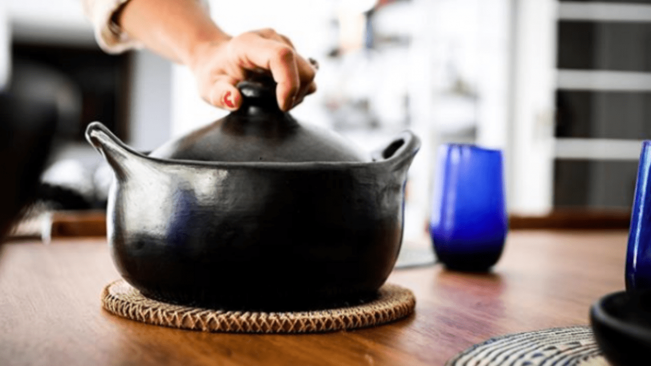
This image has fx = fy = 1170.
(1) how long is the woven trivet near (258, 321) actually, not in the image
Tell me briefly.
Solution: around 238 millimeters
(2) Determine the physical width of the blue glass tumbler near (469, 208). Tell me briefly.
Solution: Close to 82 millimeters.
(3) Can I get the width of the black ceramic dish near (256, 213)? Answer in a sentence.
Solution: It measures about 230 millimeters.
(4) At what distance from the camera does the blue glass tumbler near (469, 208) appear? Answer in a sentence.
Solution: It's roughly 1300 millimeters from the lens.
